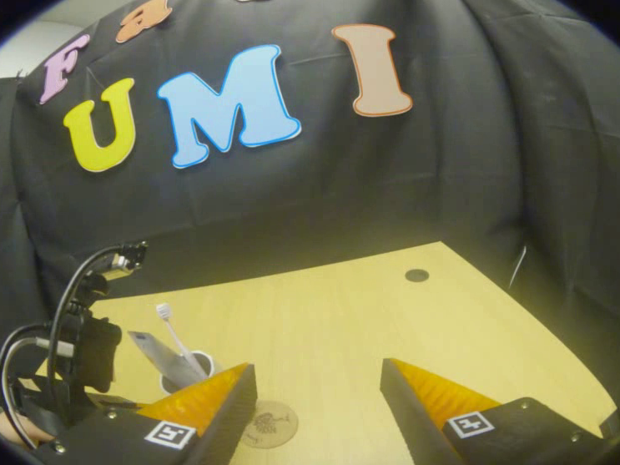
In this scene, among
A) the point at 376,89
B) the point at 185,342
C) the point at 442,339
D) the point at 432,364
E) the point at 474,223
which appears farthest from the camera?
the point at 474,223

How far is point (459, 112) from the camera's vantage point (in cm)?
50.9

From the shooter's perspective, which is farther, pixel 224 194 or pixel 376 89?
pixel 224 194

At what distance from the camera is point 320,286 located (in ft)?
1.889

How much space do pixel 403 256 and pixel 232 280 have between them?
0.464 metres

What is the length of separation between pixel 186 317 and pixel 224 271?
21.3 cm

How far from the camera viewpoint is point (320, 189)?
2.066 feet

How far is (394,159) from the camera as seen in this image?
593mm

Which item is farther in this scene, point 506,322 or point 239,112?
point 239,112

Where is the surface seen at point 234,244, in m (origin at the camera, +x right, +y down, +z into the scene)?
(-0.198, 0.033, 0.683)

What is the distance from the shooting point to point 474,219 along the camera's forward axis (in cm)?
58.4

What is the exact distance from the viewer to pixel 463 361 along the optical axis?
0.289m

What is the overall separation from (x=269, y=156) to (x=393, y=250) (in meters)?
0.409

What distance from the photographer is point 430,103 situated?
1.744ft

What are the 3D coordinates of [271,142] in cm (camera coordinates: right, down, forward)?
(-8.9, -24.0, 59.4)

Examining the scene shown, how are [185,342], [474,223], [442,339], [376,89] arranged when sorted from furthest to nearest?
1. [474,223]
2. [376,89]
3. [185,342]
4. [442,339]

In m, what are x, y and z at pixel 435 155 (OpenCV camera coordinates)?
(0.300, -0.216, 0.579)

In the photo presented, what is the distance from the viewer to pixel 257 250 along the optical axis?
0.687m

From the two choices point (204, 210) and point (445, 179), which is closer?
point (445, 179)

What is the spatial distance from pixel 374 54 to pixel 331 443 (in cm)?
81.2

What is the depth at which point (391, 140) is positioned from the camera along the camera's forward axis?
577mm

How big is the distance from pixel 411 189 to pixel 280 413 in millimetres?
587

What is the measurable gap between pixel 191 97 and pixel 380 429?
82.6 cm
